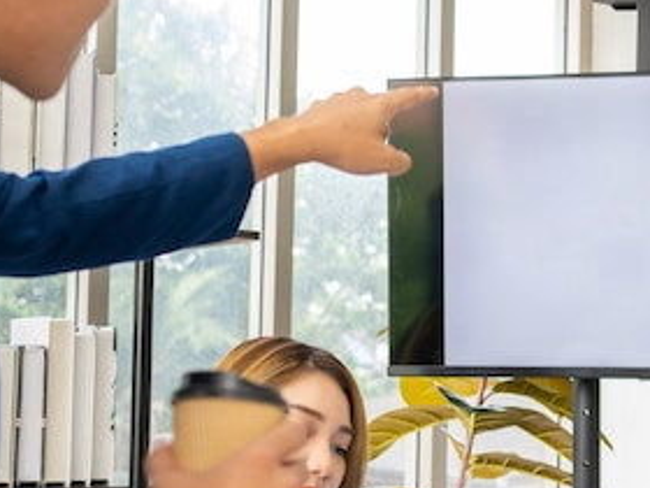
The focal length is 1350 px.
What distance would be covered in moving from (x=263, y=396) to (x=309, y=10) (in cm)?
311

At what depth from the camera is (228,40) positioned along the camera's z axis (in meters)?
3.60

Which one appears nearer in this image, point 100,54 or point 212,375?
point 212,375

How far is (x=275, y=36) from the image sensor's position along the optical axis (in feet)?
12.0

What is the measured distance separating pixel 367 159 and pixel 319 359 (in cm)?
80

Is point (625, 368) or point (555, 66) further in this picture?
point (555, 66)

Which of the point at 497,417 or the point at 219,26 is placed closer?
the point at 497,417

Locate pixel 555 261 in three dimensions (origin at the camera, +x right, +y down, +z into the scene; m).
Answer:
(0.44, 0.03, 2.54)

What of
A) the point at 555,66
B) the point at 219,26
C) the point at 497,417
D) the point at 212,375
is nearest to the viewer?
the point at 212,375

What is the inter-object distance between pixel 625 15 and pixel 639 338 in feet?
6.03

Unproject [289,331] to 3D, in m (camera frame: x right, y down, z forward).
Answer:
(-0.10, 0.24, 3.65)

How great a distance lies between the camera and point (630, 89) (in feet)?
8.40

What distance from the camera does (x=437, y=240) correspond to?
2.59 m

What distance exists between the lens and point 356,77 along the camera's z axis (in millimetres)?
3872

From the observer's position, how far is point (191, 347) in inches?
138

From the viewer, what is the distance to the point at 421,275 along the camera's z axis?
8.51 ft

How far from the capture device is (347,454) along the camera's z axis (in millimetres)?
2037

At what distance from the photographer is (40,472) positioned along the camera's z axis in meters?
2.55

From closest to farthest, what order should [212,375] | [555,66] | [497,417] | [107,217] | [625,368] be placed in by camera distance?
[212,375] → [107,217] → [625,368] → [497,417] → [555,66]

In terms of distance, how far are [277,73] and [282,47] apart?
0.07m

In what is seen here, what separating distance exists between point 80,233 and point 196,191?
0.36ft

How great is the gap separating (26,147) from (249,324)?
1128 millimetres

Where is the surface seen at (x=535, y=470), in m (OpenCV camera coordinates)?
(0.49, 0.53, 3.13)
